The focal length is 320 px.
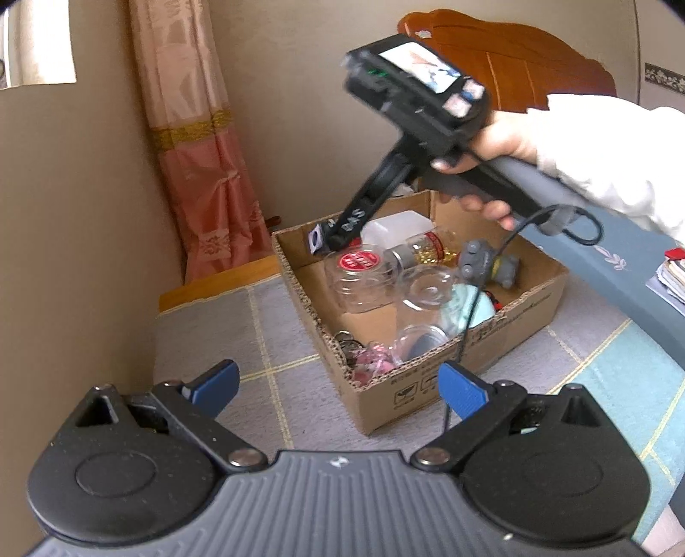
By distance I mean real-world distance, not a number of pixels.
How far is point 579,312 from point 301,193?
1.05 meters

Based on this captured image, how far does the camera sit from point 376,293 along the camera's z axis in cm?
32.9

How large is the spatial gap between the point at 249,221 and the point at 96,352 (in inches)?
26.71

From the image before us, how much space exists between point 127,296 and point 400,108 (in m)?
0.45

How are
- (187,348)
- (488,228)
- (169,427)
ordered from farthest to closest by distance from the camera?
(488,228), (187,348), (169,427)

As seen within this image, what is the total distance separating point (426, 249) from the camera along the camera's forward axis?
1.166 feet

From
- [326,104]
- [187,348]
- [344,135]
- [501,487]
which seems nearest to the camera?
[501,487]

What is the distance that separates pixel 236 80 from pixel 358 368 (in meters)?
1.03

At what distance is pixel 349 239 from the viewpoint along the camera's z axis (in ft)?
0.76

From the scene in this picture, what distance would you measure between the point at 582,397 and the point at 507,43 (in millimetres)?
1555

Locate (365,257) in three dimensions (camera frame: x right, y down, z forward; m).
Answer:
(0.028, -0.033, 0.341)

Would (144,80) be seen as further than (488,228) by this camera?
Yes

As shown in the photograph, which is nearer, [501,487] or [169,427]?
[501,487]

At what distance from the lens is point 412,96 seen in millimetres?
145

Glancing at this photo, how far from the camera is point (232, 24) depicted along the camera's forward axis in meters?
0.73

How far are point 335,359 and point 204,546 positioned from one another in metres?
0.19

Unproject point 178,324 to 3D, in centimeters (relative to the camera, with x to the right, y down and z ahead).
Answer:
(-20.0, 4.5, 36.1)

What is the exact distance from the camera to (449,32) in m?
0.87

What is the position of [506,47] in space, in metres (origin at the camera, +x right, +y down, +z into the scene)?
(0.724, -1.043, 0.942)

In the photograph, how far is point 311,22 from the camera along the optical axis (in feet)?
2.67

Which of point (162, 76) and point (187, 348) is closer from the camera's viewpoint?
point (187, 348)

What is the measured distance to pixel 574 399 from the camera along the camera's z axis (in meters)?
0.07

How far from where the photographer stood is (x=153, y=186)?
25.90 inches
